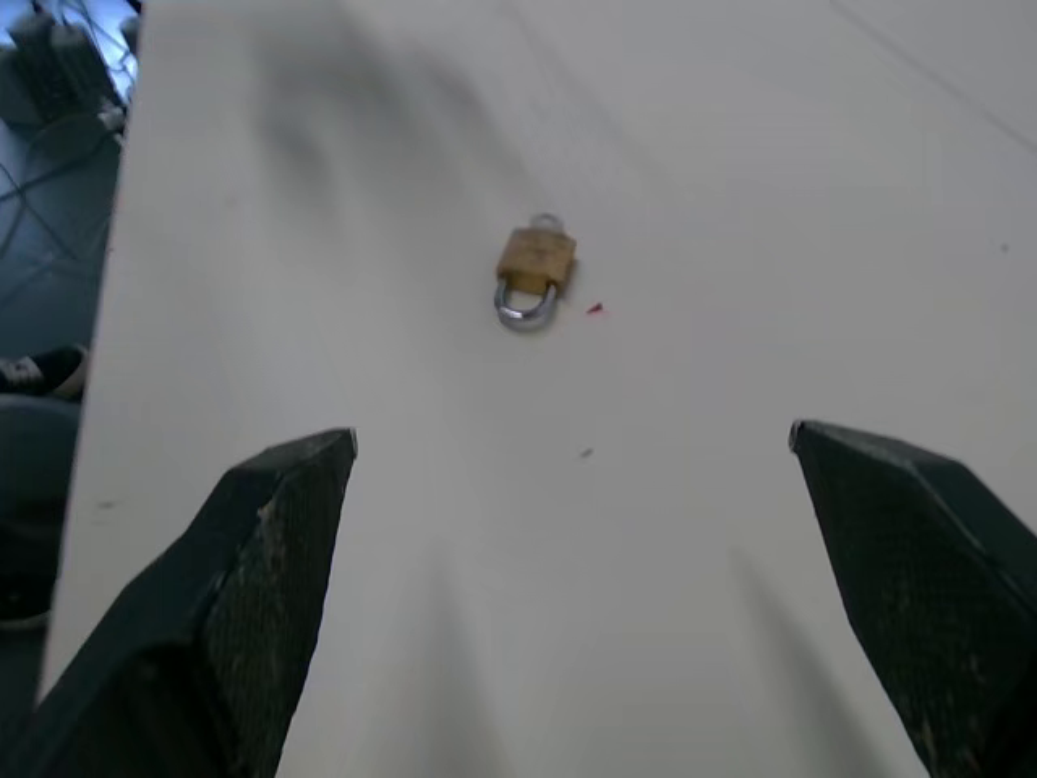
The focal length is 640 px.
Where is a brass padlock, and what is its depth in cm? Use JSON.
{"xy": [538, 258], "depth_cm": 21.5}
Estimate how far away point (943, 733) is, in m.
0.068
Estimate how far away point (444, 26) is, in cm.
32.5
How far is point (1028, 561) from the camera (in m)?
0.061
